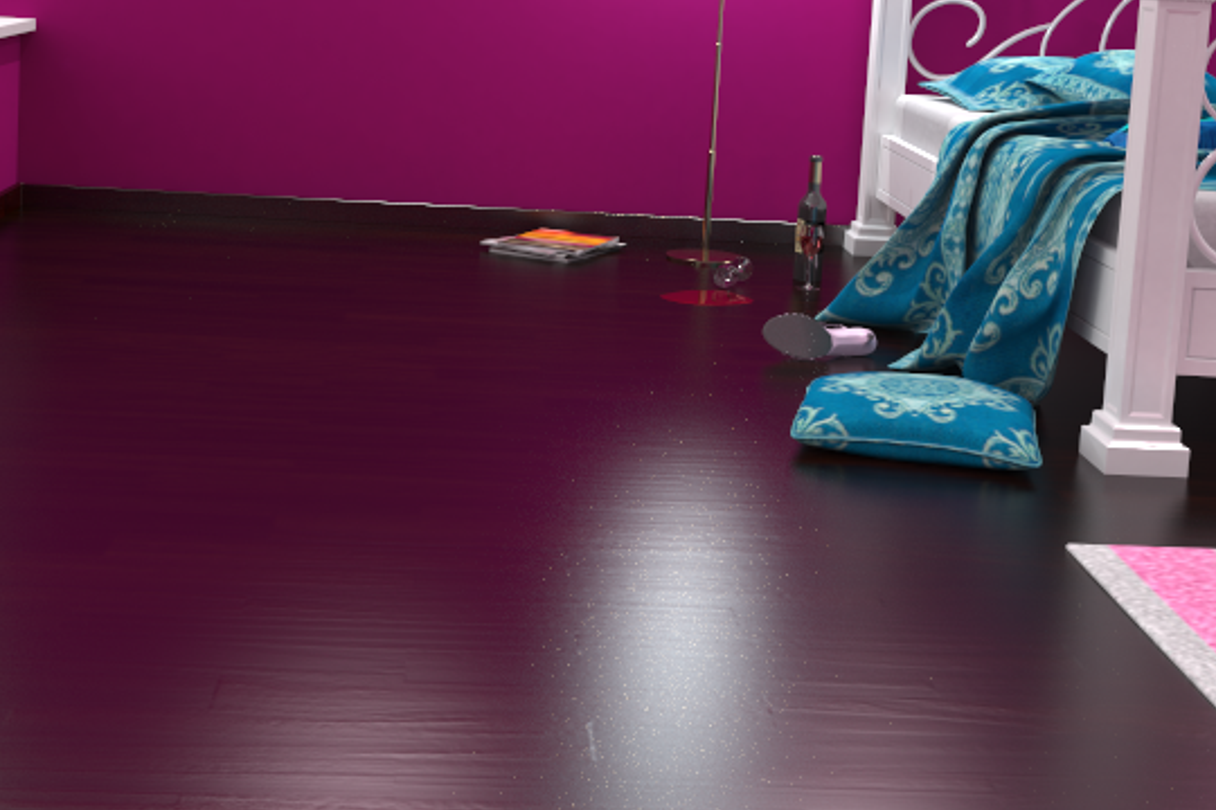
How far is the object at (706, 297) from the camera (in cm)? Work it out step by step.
Edges: (662, 297), (750, 297)
Real size ≈ 20.3 cm
Size in the image = 750 - 662 = 88 px
Focal length ≈ 2000 px
Distance from the camera = focal length × real size / size in the image = 2000 × 20.3 / 88 = 461.4 cm
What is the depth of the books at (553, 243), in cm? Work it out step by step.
Edges: (483, 241), (623, 244)
Real size ≈ 36.2 cm
Size in the image = √((623 - 483)² + (244 - 241)²) = 140 px
Distance from the camera = focal length × real size / size in the image = 2000 × 36.2 / 140 = 517.1 cm
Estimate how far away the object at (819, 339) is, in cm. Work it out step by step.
Edges: (762, 329), (874, 352)
Real size ≈ 22.9 cm
Size in the image = √((874 - 762)² + (352 - 329)²) = 114 px
Distance from the camera = focal length × real size / size in the image = 2000 × 22.9 / 114 = 401.8 cm
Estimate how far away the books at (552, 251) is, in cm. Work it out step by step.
Edges: (483, 247), (620, 249)
Real size ≈ 35.5 cm
Size in the image = √((620 - 483)² + (249 - 247)²) = 137 px
Distance from the camera = focal length × real size / size in the image = 2000 × 35.5 / 137 = 518.2 cm
